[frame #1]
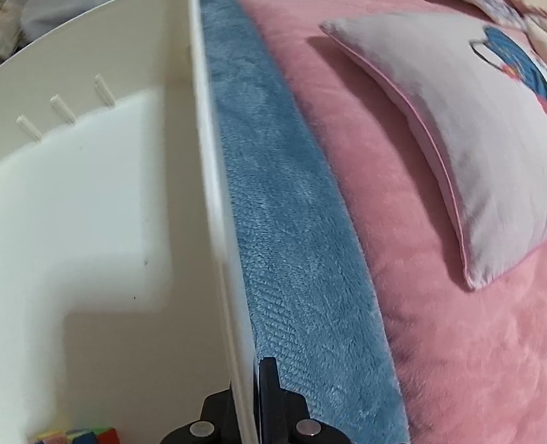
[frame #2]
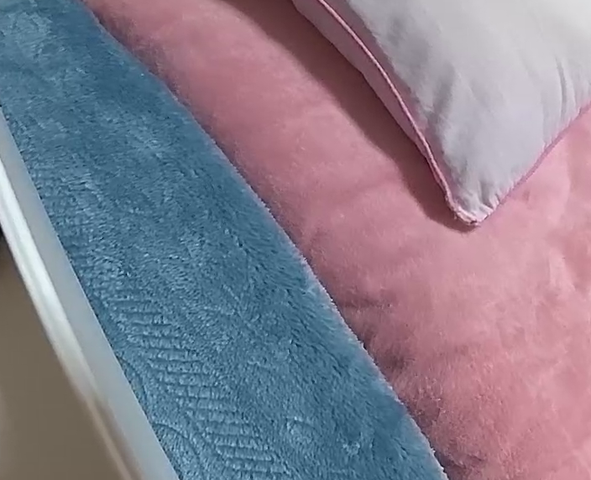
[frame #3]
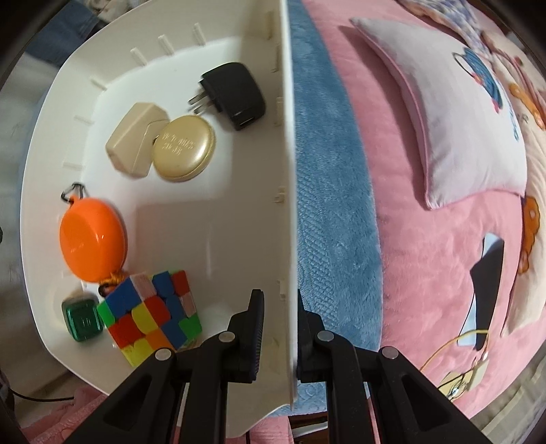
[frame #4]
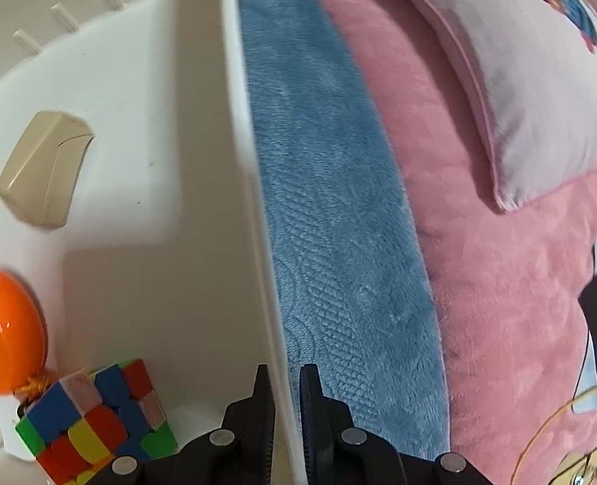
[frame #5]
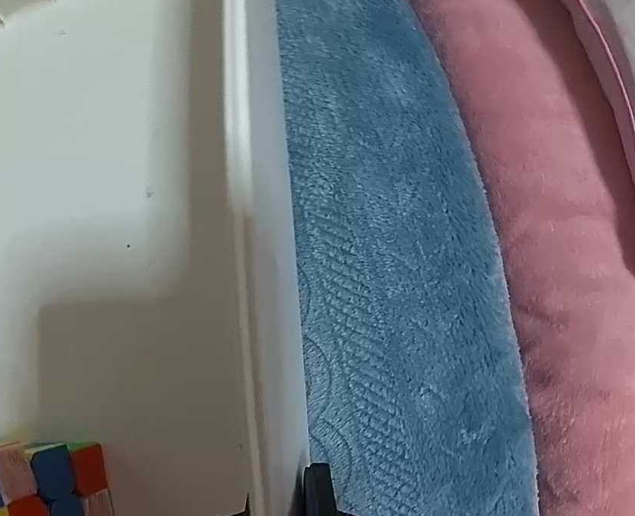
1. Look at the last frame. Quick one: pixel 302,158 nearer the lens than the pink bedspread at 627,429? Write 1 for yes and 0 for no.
1
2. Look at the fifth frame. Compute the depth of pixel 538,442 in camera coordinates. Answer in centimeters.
It's 28.7 centimetres away.
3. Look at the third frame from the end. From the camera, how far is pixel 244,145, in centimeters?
Close to 14.6 centimetres.
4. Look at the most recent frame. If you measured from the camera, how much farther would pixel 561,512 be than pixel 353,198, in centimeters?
10.7 centimetres farther.
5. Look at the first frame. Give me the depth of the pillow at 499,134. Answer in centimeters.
I'd estimate 25.0 centimetres.
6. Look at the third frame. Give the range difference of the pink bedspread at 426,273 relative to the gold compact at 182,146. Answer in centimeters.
About 15.5 centimetres further away.
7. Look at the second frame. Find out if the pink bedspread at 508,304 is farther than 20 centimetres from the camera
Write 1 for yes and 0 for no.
1
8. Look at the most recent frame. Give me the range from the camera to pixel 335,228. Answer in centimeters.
Around 15.9 centimetres.
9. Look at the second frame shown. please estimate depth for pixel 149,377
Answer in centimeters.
Around 15.2 centimetres.
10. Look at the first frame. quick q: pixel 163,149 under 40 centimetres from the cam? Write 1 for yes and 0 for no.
1
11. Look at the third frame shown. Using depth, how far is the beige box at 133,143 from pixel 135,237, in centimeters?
Around 8.1 centimetres.
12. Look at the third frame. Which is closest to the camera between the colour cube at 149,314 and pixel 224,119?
That's the colour cube at 149,314.
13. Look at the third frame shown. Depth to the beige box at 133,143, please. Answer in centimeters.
Depth: 12.0 centimetres.
